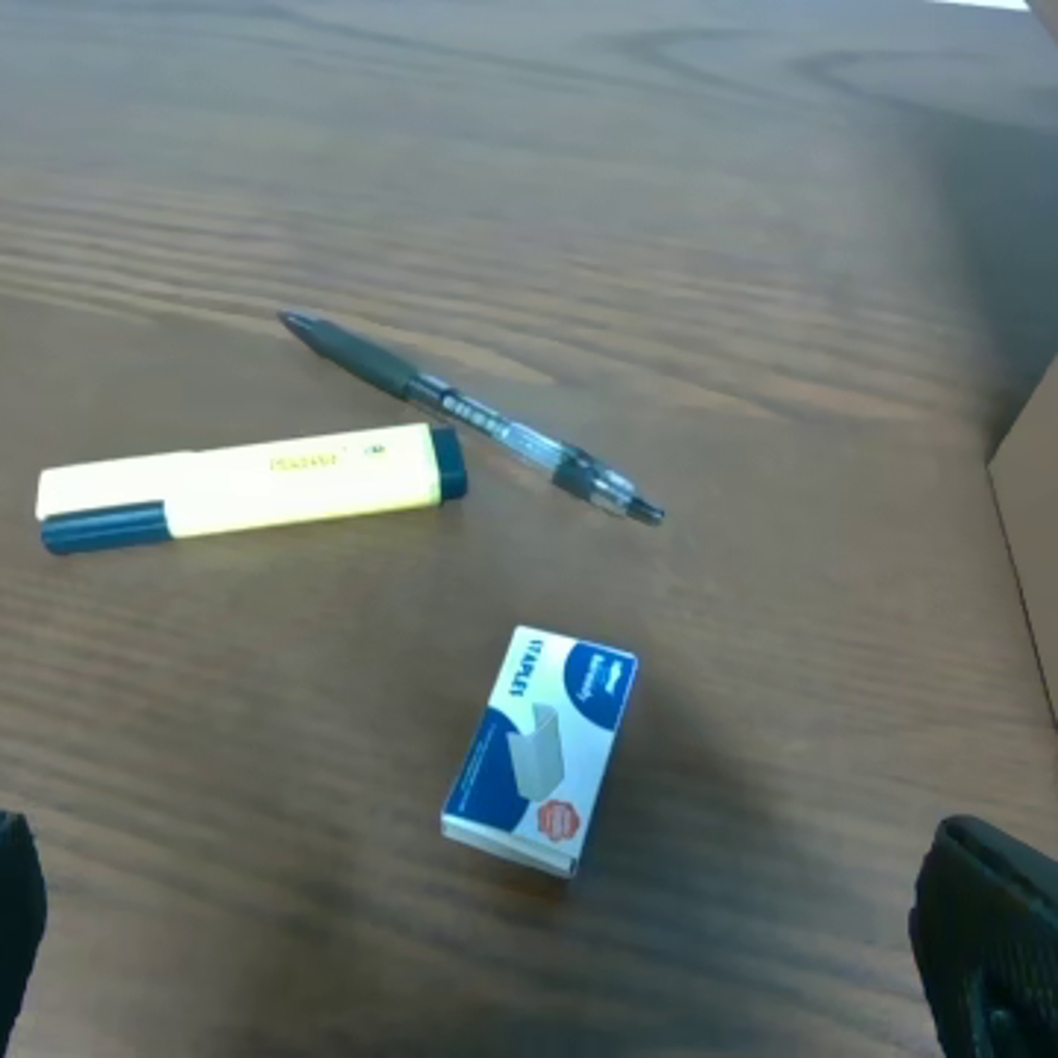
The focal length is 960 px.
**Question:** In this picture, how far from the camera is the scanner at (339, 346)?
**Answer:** Not visible

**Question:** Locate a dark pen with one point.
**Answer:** (471, 418)

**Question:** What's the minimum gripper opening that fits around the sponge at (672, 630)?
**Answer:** Sponge not visible

